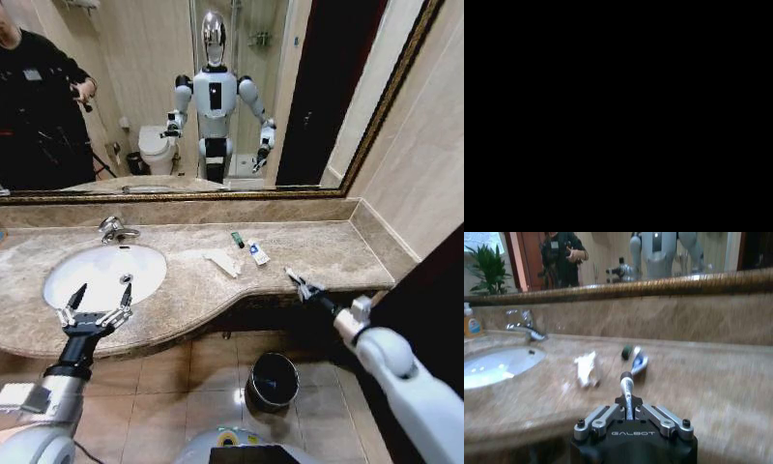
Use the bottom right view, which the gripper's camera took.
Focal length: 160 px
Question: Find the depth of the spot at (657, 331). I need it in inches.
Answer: 24.4

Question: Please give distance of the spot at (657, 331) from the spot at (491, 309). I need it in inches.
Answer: 42.3

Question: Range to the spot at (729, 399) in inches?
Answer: 12.8

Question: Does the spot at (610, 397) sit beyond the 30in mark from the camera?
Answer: No.

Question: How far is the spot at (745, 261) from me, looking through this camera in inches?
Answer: 51.2

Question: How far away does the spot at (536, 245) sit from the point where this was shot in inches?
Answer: 87.1

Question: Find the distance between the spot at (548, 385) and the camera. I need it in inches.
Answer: 17.2

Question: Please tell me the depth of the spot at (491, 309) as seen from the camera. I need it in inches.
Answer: 40.3

